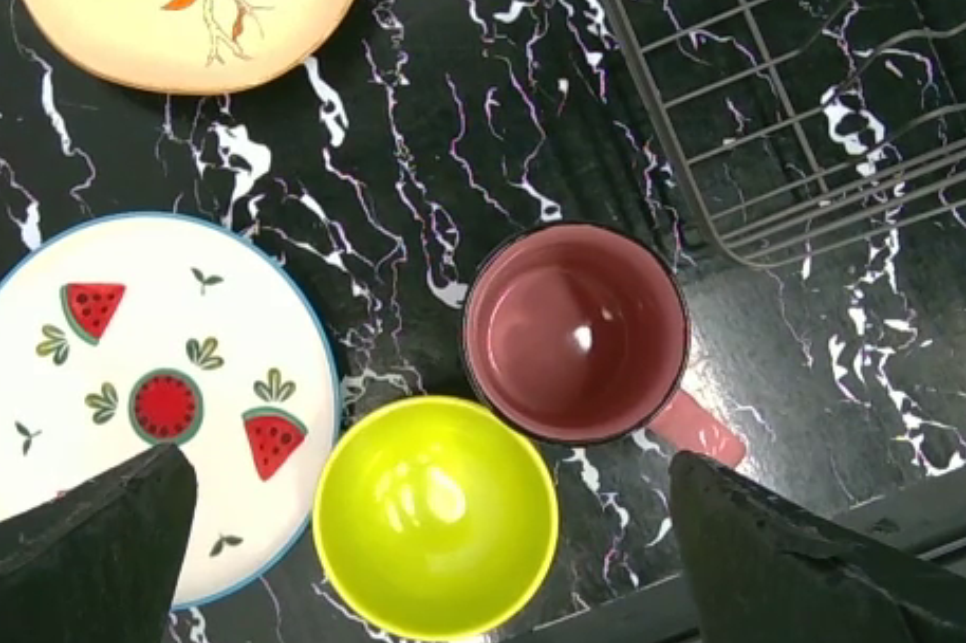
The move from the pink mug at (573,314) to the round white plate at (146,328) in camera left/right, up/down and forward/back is 0.22 m to the left, 0.01 m down and 0.02 m forward.
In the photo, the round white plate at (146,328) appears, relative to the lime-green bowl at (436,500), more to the left.
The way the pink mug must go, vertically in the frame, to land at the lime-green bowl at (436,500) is down.
